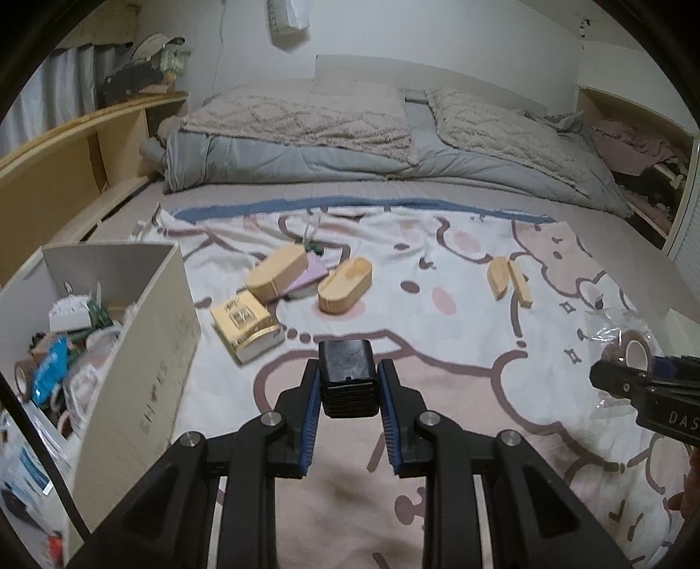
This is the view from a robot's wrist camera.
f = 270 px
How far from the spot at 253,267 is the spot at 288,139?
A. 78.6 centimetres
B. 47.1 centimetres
B
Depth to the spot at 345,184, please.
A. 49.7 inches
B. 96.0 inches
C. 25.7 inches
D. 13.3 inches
C
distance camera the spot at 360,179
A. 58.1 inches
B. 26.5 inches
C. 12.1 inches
B
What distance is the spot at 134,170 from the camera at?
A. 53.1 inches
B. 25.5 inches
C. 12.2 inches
B
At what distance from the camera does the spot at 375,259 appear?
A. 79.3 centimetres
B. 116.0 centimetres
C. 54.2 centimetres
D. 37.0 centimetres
D
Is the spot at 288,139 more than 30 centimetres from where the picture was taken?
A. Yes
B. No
A
